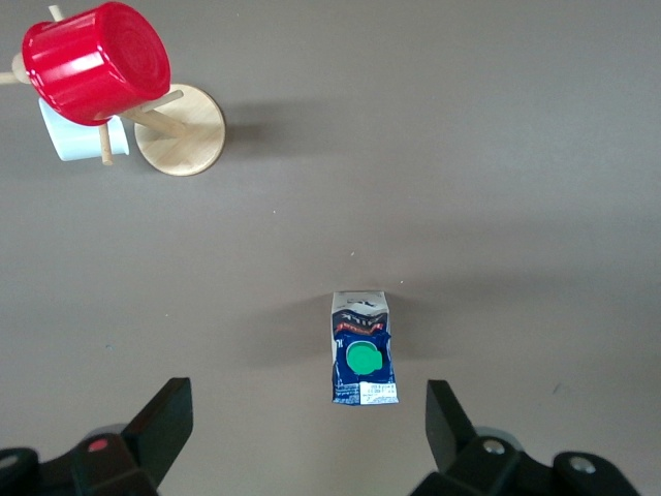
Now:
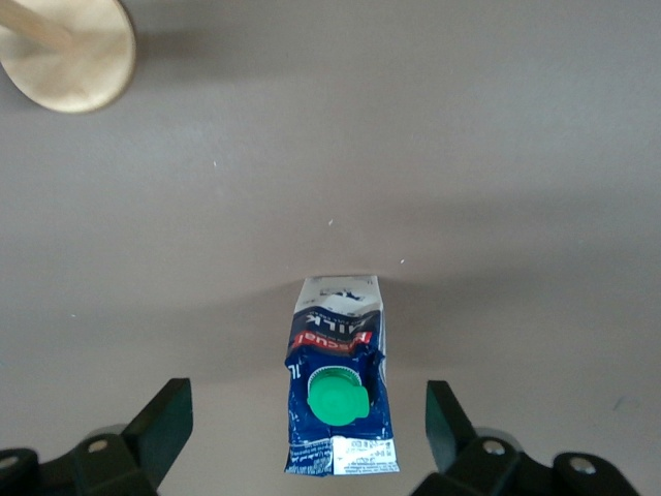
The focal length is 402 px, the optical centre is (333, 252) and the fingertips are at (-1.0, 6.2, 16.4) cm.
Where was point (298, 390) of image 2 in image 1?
[341, 354]
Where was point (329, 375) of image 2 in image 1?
[359, 345]
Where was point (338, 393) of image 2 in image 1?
[364, 355]
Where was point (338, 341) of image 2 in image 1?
[362, 329]
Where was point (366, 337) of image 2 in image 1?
[380, 326]
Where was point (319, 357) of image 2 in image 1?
[353, 335]
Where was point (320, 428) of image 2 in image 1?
[353, 376]
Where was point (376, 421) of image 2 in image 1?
[386, 372]
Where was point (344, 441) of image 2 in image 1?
[367, 385]
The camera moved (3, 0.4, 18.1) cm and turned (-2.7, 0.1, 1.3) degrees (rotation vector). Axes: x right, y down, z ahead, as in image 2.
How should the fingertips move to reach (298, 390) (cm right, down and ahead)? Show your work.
Match in image 1: (341, 354)
Lens distortion: small
Without the rotation = (341, 354) rotated by (2.7, -0.1, -1.3) degrees = (342, 334)
Disparity in y = 334 − 390 = -56 px
Pixels from centre = 334 − 252 = 82 px
Depth = (focal length × move down − pixels from centre × move ahead) ÷ disparity = (402 × 0.4 − 82 × 18.1) ÷ (-56) = (160.8 − 1484.2) ÷ (-56) = -1323.4 ÷ (-56) = 23.6 cm
Right of the camera = (x − centre x) × depth ÷ focal length = (298 − 333) × 23.6 ÷ 402 = -2.1 cm
Down from the camera = (y − centre y) × depth ÷ focal length = (390 − 252) × 23.6 ÷ 402 = 8.1 cm
Offset = (right, down, depth) − fingertips = (-2.1, 8.1, 23.6) − (-1.0, 6.2, 16.4) = (-1.1, 1.9, 7.2) cm
Would the fingertips close on that exact spot? no
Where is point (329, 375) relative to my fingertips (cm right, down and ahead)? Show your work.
Match in image 1: (359, 345)
Lens distortion: small
Without the rotation = (359, 345) rotated by (2.7, -0.1, -1.3) degrees = (360, 325)
Disparity in y = 325 − 375 = -50 px
Pixels from centre = 325 − 252 = 73 px
Depth = (focal length × move down − pixels from centre × move ahead) ÷ disparity = (402 × 0.4 − 73 × 18.1) ÷ (-50) = (160.8 − 1321.3) ÷ (-50) = -1160.5 ÷ (-50) = 23.2 cm
Right of the camera = (x − centre x) × depth ÷ focal length = (329 − 333) × 23.2 ÷ 402 = -0.2 cm
Down from the camera = (y − centre y) × depth ÷ focal length = (375 − 252) × 23.2 ÷ 402 = 7.1 cm
Offset = (right, down, depth) − fingertips = (-0.2, 7.1, 23.2) − (-1.0, 6.2, 16.4) = (0.8, 0.9, 6.8) cm
Would the fingertips close on that exact spot? no
